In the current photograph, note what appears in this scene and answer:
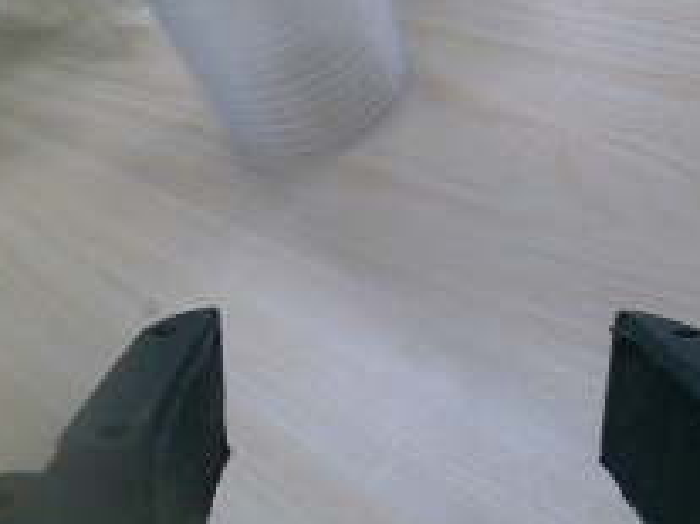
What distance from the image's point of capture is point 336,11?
0.22 m

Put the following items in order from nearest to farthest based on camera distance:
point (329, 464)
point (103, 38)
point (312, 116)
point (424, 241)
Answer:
point (329, 464) < point (424, 241) < point (312, 116) < point (103, 38)

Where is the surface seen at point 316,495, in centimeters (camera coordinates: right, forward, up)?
(-0.8, 17.4, -5.7)

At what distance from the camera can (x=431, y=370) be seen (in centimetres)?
18.6

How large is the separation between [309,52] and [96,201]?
10.4 centimetres

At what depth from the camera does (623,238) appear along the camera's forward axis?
19.2 centimetres

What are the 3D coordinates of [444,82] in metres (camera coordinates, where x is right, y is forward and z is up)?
(0.032, 0.250, 0.060)

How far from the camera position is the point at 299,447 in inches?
7.24

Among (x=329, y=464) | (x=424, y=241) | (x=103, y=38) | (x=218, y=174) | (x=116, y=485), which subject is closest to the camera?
(x=116, y=485)

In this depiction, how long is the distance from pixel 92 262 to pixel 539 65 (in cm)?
16.2

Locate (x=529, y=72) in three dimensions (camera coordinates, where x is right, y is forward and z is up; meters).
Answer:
(0.057, 0.241, 0.060)

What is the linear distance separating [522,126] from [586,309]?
0.07 m

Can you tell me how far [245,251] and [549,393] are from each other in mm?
105

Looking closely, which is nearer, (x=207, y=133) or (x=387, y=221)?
(x=387, y=221)

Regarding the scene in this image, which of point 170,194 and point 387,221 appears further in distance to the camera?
point 170,194

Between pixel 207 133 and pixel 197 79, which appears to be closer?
pixel 197 79

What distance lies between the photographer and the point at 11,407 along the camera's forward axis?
0.730ft

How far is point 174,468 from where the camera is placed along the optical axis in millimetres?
79

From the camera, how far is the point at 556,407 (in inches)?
6.67

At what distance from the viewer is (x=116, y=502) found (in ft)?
0.23

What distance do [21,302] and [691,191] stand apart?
0.695 feet

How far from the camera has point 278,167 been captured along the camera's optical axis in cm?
25.0

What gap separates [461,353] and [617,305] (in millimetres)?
40
